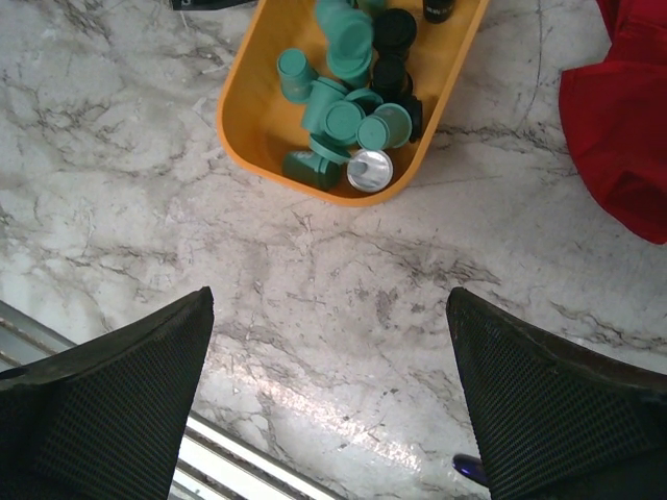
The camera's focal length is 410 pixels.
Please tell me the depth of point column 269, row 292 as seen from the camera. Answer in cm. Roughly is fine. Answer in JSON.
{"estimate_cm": 36}
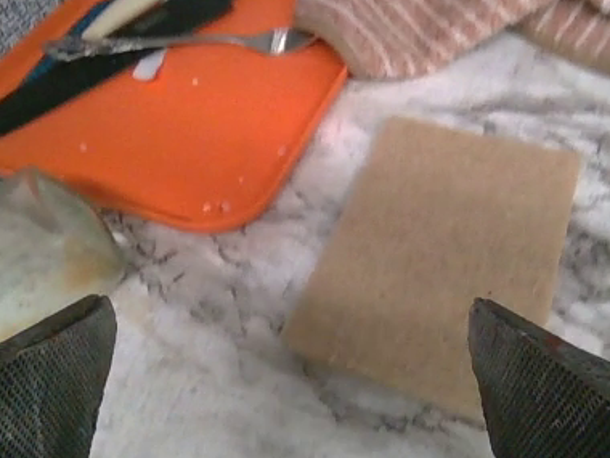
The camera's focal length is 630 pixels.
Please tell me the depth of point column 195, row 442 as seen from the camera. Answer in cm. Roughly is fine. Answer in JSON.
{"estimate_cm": 24}
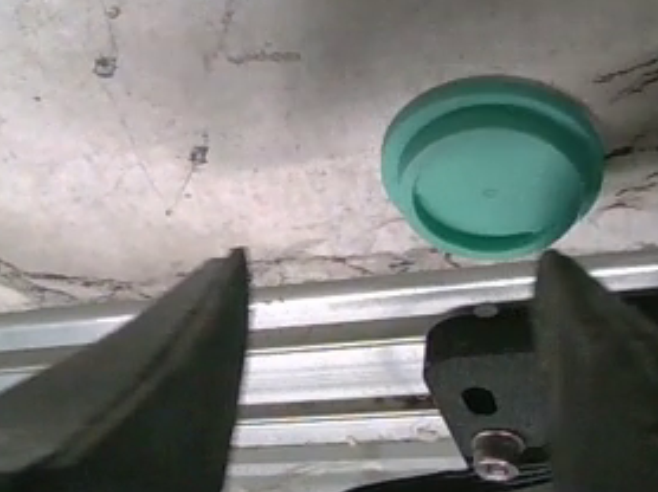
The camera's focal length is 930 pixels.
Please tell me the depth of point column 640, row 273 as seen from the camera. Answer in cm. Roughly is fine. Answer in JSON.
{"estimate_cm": 17}
